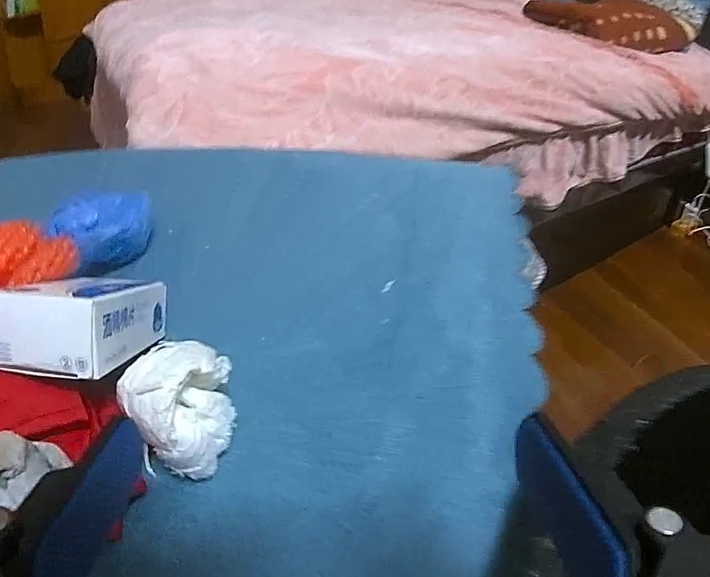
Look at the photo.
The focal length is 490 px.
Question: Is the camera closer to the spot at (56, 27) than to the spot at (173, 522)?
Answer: No.

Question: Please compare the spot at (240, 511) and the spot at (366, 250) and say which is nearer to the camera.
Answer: spot at (240, 511)

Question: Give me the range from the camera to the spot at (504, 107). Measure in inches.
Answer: 29.1

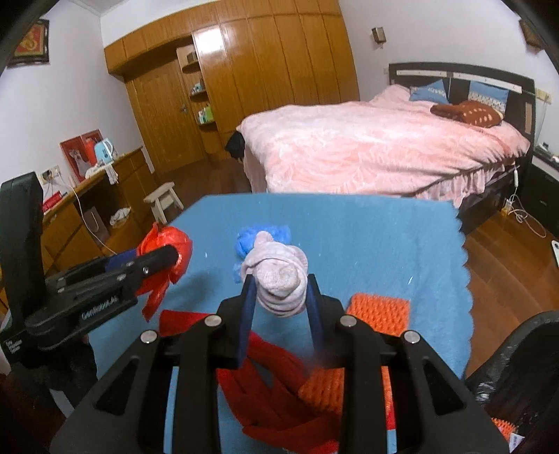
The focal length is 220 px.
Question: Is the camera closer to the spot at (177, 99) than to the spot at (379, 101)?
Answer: No.

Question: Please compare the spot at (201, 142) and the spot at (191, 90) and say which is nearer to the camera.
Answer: spot at (191, 90)

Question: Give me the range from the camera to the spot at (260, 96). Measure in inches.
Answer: 100.9

